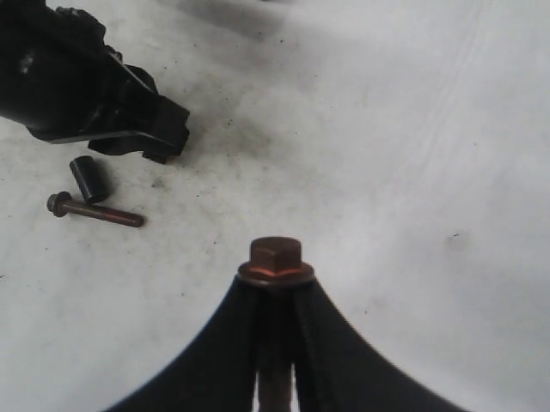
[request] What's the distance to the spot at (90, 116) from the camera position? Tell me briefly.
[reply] The camera is separated from the spot at (90, 116) by 0.222 m.
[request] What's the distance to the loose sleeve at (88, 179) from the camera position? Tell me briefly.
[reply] The camera is separated from the loose sleeve at (88, 179) by 0.320 m.
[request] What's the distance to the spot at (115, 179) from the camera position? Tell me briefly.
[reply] The camera is separated from the spot at (115, 179) by 0.330 m.
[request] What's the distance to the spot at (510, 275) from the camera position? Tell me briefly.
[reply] The camera is separated from the spot at (510, 275) by 0.262 m.
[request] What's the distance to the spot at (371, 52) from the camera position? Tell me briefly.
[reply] The camera is separated from the spot at (371, 52) by 0.294 m.
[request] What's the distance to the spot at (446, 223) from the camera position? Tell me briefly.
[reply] The camera is separated from the spot at (446, 223) by 0.273 m.
